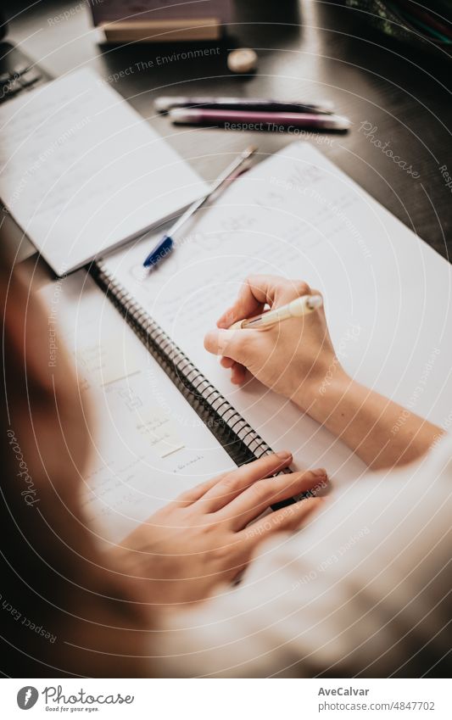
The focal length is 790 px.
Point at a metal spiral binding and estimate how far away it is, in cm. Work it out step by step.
Position in the image: (186, 375)
Opposite edges: (92, 265), (256, 458)
Apparent size = sqrt((256 - 92)**2 + (458 - 265)**2) = 253 px
Real size ~ 18.8 cm
Distance = focal length * real size / apparent size = 790 * 18.8 / 253 = 58.7 cm
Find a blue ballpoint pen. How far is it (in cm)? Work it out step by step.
Position in the image: (192, 209)
Opposite edges: (144, 266), (253, 145)
Apparent size = sqrt((253 - 144)**2 + (266 - 145)**2) = 163 px
Real size ~ 13.3 cm
Distance = focal length * real size / apparent size = 790 * 13.3 / 163 = 64.5 cm
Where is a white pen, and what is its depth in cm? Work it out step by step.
Position in the image: (281, 313)
Opposite edges: (230, 329), (321, 299)
Apparent size = sqrt((321 - 230)**2 + (329 - 299)**2) = 96 px
Real size ~ 7.1 cm
Distance = focal length * real size / apparent size = 790 * 7.1 / 96 = 58.4 cm
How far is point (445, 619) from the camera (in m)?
0.536
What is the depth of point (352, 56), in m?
0.724
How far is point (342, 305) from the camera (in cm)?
62.1
